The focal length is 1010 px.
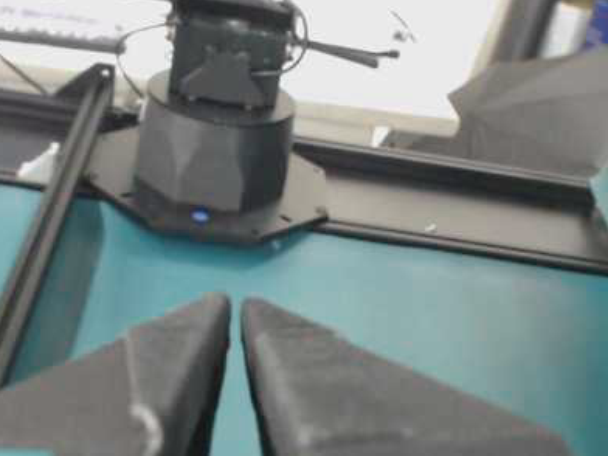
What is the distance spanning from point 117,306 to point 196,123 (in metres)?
0.16

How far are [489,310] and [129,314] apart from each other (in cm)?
28.2

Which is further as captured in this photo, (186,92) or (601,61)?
(601,61)

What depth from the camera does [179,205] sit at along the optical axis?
0.81m

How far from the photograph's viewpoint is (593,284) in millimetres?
859

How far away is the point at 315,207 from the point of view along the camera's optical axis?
855 mm

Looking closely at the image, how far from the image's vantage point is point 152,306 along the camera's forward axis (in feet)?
2.29

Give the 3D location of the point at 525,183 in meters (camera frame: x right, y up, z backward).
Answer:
(0.214, 0.042, -0.993)

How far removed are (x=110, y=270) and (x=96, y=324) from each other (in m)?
0.07

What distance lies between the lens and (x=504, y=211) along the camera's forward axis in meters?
0.95

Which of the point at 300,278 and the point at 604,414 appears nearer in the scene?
the point at 604,414

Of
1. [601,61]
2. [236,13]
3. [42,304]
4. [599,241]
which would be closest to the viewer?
[42,304]

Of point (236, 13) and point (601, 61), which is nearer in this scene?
point (236, 13)

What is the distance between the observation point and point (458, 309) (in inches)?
30.67

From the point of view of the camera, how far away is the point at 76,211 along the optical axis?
795mm

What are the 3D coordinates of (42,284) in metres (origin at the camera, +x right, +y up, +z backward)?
(-0.169, -0.036, -0.645)

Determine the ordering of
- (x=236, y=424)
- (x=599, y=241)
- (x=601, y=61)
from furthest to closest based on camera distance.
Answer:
(x=601, y=61), (x=599, y=241), (x=236, y=424)

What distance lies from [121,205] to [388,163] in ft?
0.95

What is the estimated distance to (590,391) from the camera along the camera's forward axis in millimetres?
712

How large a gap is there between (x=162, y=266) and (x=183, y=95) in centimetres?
13.8

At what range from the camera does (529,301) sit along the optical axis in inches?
31.89

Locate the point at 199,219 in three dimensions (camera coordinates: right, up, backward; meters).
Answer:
(-0.082, 0.007, -0.793)

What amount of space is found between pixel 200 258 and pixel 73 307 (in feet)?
0.41
